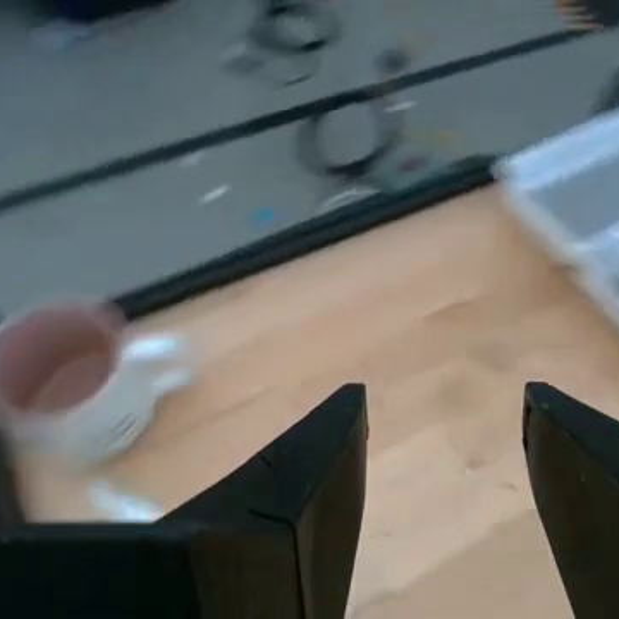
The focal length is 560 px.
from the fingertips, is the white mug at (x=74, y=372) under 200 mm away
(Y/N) N
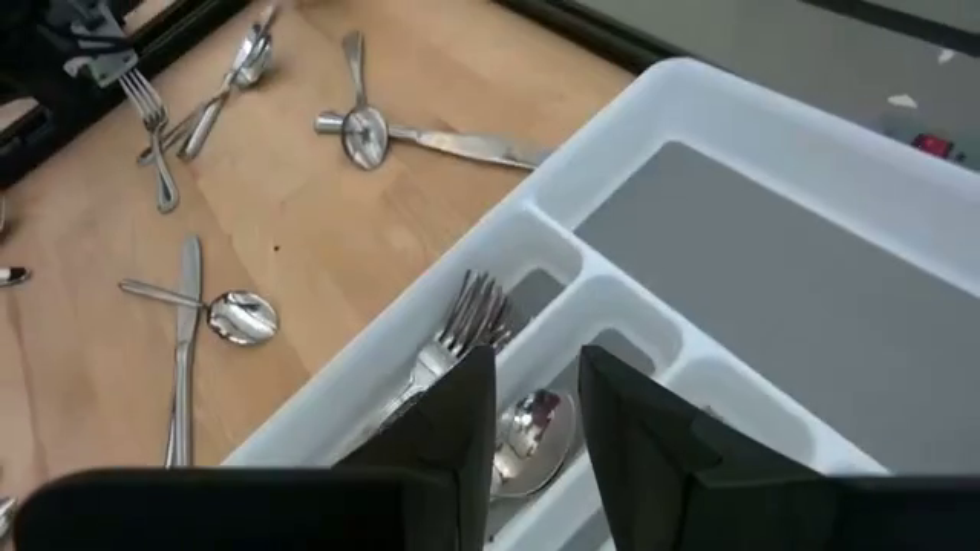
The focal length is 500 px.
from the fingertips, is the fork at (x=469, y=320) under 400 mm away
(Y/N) Y
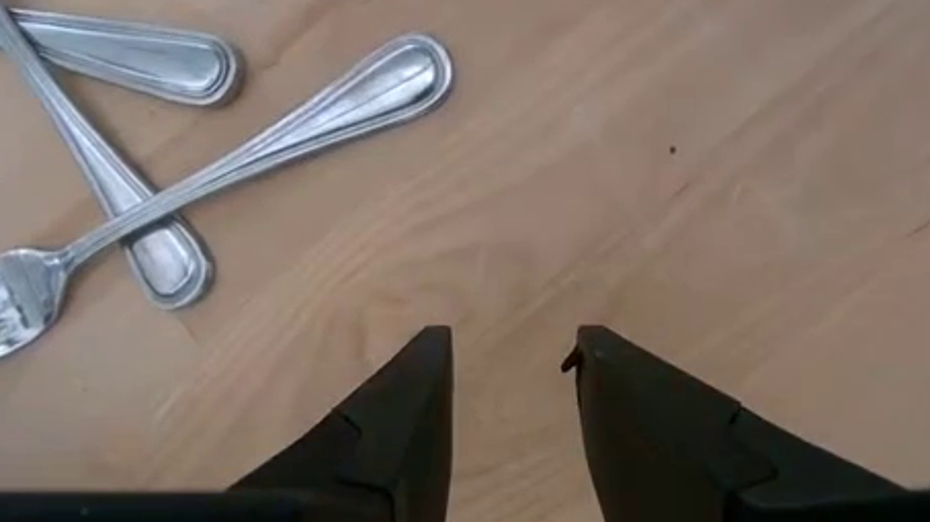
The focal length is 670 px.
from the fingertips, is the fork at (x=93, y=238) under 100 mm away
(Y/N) N
